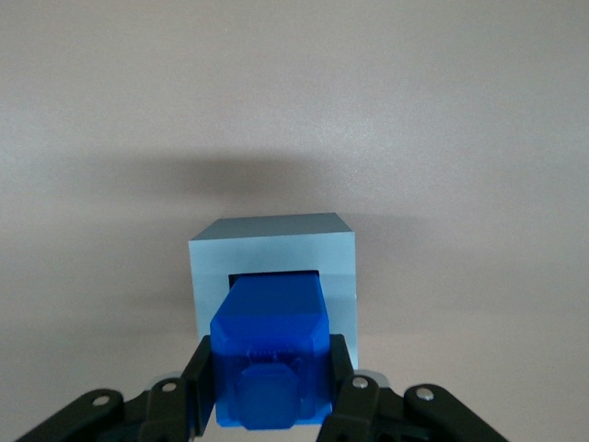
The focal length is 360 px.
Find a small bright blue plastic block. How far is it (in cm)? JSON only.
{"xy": [271, 322], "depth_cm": 13.4}
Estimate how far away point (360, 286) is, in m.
0.27
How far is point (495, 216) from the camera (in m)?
0.27
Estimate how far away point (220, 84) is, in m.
0.25
